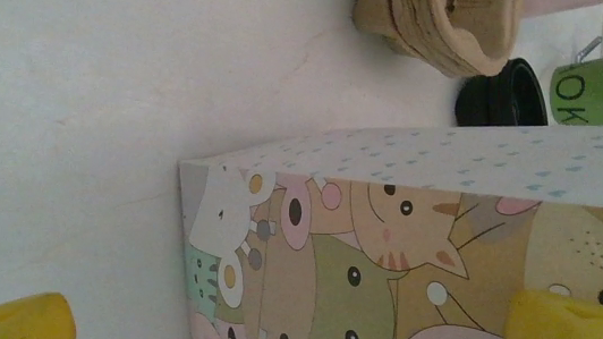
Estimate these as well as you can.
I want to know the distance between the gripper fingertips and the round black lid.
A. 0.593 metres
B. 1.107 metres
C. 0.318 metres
C.
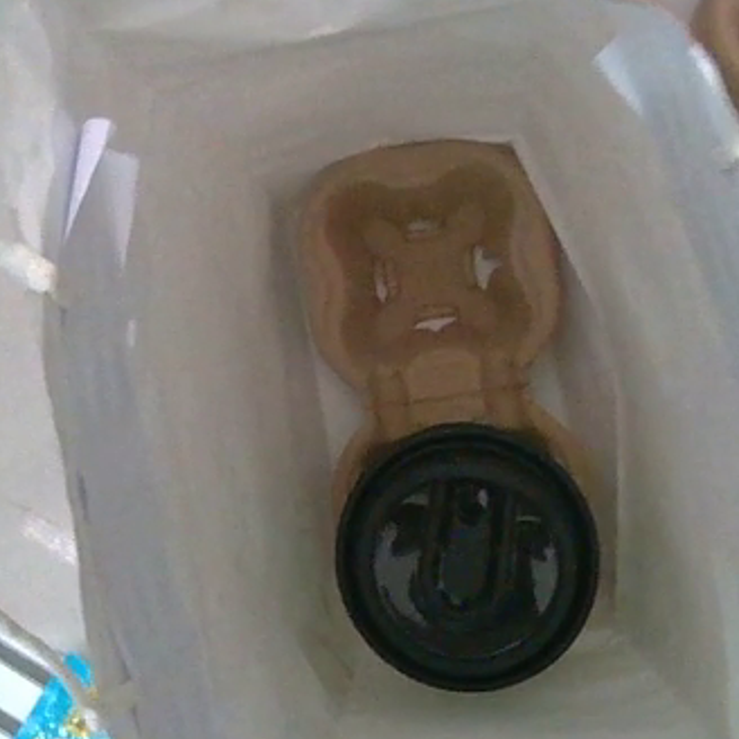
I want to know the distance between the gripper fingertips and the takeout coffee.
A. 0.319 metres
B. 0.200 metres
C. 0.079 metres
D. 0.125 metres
B.
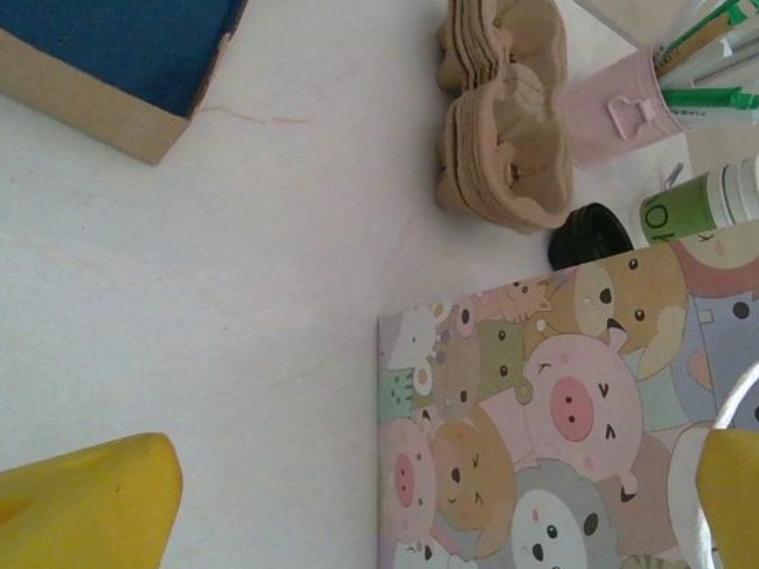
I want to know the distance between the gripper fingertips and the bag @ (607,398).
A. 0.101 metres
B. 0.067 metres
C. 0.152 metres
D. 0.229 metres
C.
